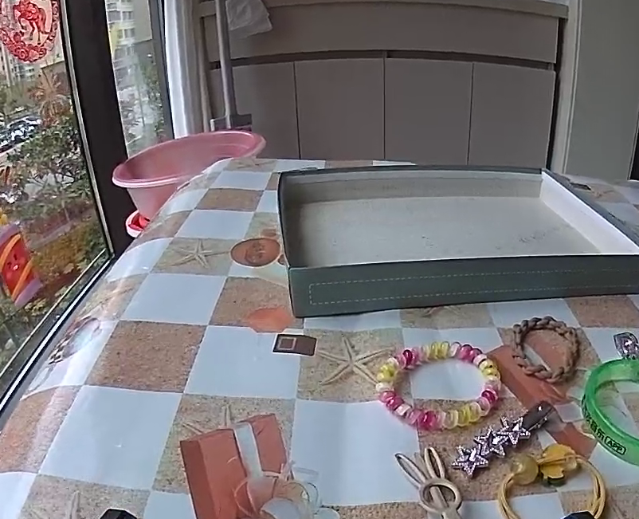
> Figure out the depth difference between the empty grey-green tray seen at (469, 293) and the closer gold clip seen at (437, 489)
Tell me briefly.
About 134 millimeters further away.
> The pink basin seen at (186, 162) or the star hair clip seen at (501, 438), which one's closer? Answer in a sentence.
The star hair clip is closer.
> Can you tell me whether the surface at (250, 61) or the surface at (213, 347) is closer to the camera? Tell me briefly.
The surface at (213, 347), it seems.
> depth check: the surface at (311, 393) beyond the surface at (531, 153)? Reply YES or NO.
NO
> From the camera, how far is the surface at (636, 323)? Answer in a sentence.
I'd estimate 304 millimeters.
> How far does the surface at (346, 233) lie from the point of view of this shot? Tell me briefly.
About 431 millimeters.
